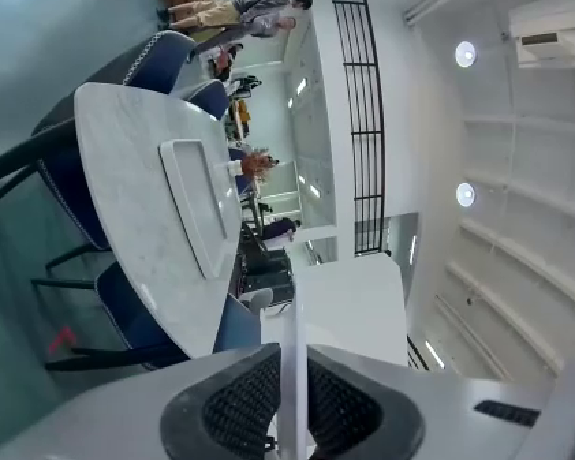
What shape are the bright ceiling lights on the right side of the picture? Round.
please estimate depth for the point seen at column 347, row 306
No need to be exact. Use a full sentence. The camera's distance to the point seen at column 347, row 306 comes out to 12 feet.
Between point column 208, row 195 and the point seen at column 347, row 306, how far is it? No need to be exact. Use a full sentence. The straight-line distance between the point seen at column 347, row 306 and point column 208, row 195 is 12 feet.
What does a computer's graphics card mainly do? It processes and renders the images shown on the screen.
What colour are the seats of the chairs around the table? Dark blue.
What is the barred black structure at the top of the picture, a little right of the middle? It is a black metal railing.
